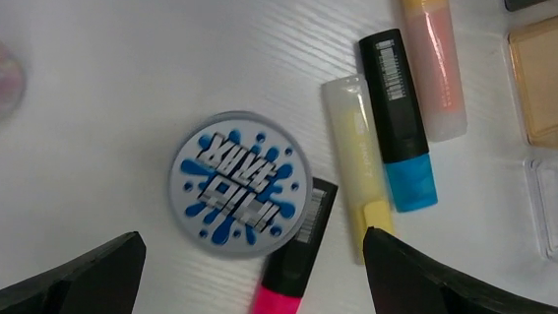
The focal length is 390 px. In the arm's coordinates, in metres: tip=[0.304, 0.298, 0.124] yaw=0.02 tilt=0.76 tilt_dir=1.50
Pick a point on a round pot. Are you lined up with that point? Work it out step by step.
Round pot: pixel (237, 185)
Where the gripper would land, going straight down: (251, 228)
Gap right in the picture: about -0.006 m
Gap up in the picture: about 0.019 m
Picture right, in the arm's axes = (cos(yaw), sin(yaw)) = (cos(0.02), sin(0.02)) = (1.000, 0.020)
Picture up, in the arm's axes = (-sin(yaw), cos(yaw)) = (-0.020, 1.000)
Move = gap right * picture right + gap up * picture up = -0.006 * (1.000, 0.020) + 0.019 * (-0.020, 1.000) = (-0.006, 0.019) m
New position = tip + move = (0.304, 0.298) + (-0.006, 0.019) = (0.298, 0.317) m
Length of the move = sqrt((-0.006)^2 + 0.019^2) = 0.01992 m
Lined up (within 0.02 m)? 0.01992 < 0.02, so yes
